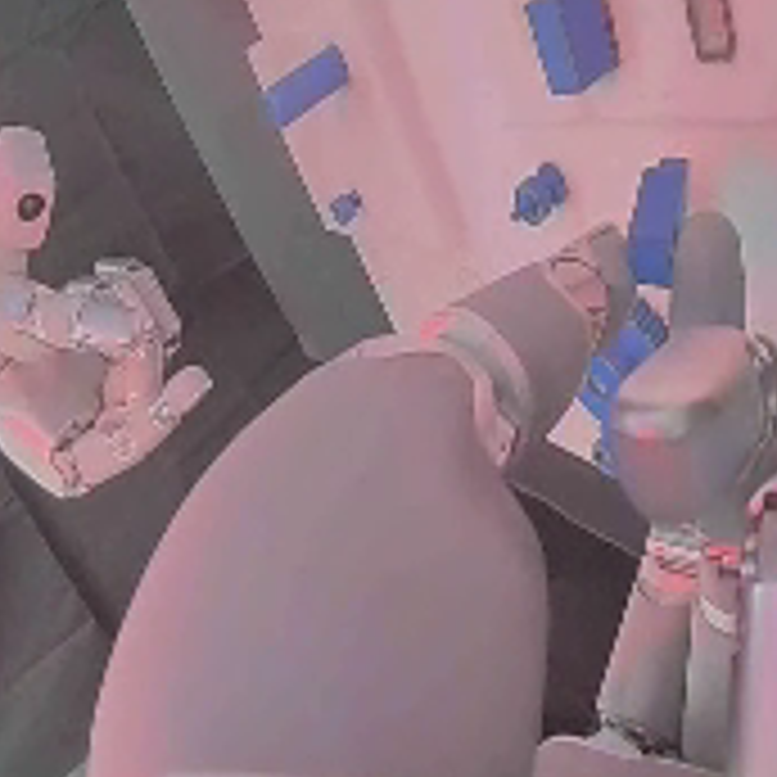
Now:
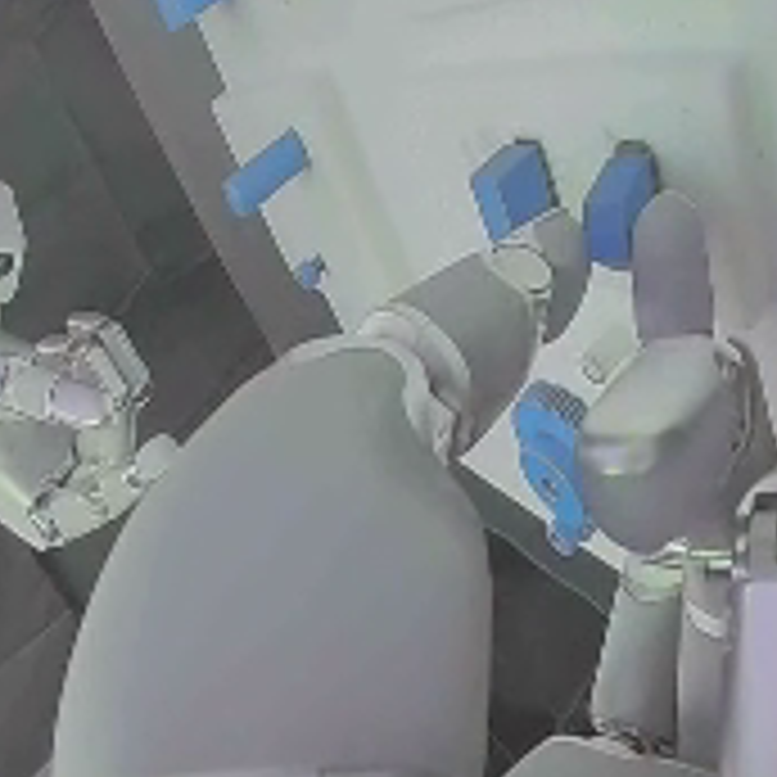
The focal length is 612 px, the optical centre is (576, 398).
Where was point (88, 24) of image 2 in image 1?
[118, 28]
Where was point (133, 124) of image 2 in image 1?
[162, 127]
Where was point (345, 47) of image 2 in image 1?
out of view
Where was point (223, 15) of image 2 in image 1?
out of view
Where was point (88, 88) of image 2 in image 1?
[117, 90]
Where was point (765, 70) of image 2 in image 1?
out of view
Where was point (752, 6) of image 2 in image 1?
out of view
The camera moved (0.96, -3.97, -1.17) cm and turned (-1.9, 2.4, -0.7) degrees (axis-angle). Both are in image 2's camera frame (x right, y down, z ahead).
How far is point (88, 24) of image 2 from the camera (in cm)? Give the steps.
Same point in image 1: (118, 28)
Lens distortion: too large to triangulate
Depth by eye ≈ 75.3 cm
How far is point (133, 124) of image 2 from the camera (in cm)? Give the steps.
Same point in image 1: (162, 127)
Lens distortion: too large to triangulate
Depth by eye ≈ 87.5 cm
